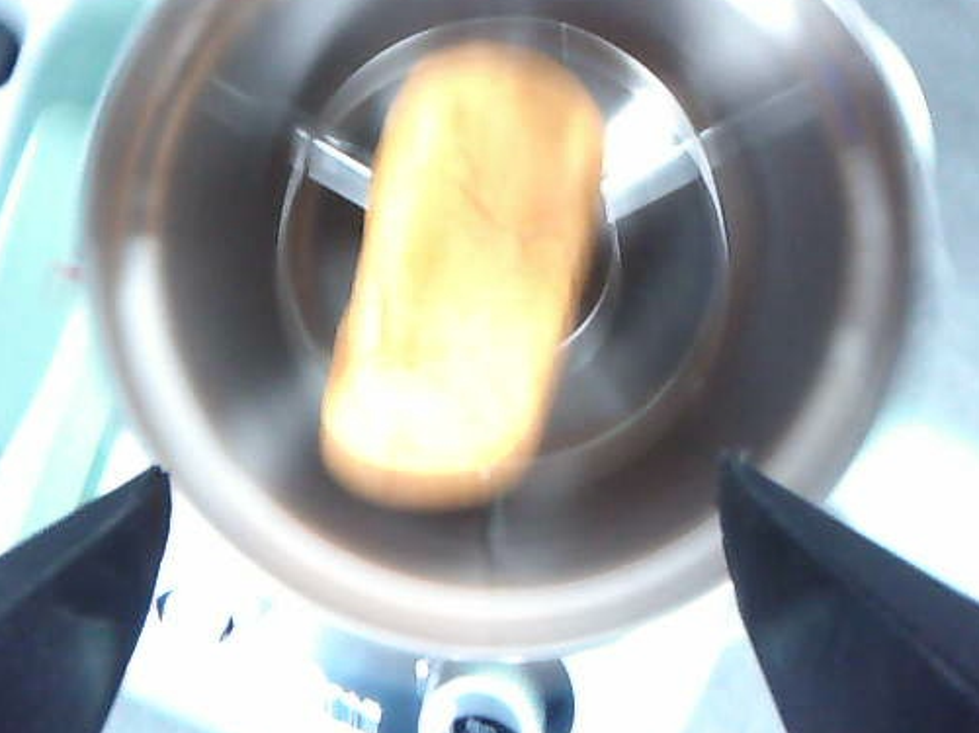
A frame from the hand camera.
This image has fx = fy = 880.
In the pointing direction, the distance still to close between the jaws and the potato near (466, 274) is 5.0 centimeters.
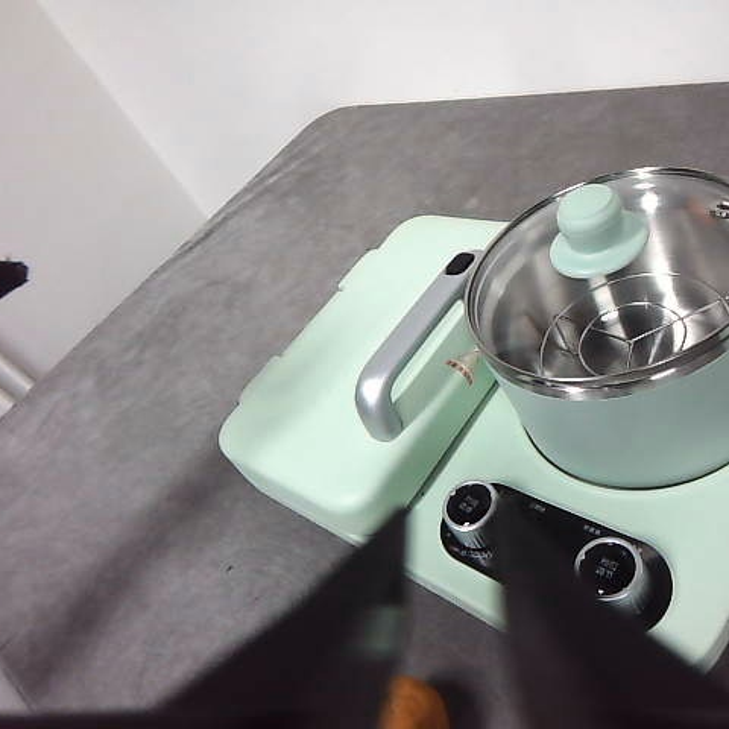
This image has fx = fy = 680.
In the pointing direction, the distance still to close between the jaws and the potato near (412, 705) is 16.0 centimeters.
